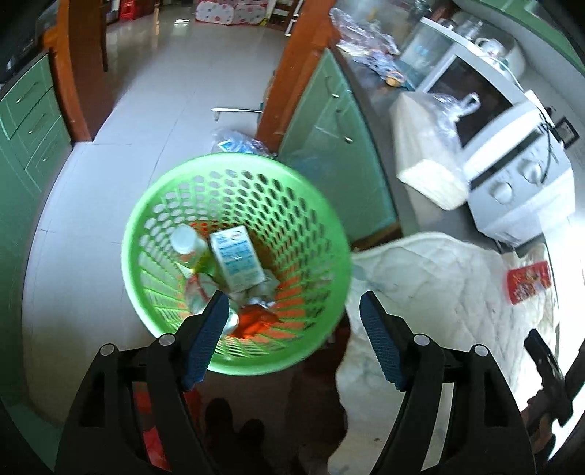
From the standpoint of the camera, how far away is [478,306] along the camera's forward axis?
0.243 meters

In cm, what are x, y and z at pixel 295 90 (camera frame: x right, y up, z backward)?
(0.5, 64.2, -84.7)

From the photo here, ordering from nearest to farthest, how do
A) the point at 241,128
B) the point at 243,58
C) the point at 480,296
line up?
the point at 480,296, the point at 241,128, the point at 243,58

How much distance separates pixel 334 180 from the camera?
0.520 meters

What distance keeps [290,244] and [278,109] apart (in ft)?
2.764

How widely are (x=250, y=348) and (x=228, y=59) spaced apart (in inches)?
93.40

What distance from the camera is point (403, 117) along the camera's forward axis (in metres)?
0.310

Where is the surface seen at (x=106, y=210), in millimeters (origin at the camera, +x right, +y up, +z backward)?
(-889, 123, -784)

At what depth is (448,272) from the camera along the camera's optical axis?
0.236 m

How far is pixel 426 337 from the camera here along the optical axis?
7.2cm

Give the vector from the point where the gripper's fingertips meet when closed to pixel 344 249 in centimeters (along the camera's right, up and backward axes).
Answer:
(6.3, 1.8, -15.0)

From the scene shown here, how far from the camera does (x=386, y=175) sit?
330 millimetres

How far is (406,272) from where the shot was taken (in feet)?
0.833

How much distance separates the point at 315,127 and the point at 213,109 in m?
0.932

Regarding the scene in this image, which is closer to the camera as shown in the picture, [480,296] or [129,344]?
[480,296]

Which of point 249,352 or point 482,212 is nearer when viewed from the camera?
point 249,352

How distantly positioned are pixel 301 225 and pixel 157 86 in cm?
177.6

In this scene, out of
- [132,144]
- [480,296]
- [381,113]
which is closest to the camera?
[480,296]

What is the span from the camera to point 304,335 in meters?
0.239

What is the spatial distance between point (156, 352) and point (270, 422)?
96.4cm

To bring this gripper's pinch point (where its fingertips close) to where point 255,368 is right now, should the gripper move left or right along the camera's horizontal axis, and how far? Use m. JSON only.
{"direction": "left", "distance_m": 0.038}

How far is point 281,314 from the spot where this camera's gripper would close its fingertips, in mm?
237

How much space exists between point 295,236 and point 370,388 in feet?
0.854

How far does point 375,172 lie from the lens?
358 millimetres

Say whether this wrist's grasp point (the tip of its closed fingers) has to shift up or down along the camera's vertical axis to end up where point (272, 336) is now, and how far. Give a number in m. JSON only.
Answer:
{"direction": "down", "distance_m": 0.099}

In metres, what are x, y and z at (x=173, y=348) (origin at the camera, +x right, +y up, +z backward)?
(-0.044, -0.040, -0.066)

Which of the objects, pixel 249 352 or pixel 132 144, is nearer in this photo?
pixel 249 352
